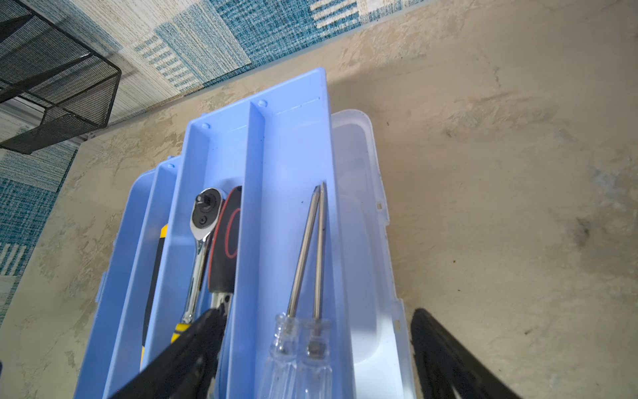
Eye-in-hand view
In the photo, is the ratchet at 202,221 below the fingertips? No.
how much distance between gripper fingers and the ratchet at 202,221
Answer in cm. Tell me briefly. About 10.4 cm straight-line.
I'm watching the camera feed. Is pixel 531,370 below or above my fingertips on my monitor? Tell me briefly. In the camera image, pixel 531,370 is below the fingertips.
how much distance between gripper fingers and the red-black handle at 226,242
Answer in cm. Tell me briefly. About 7.4 cm straight-line.
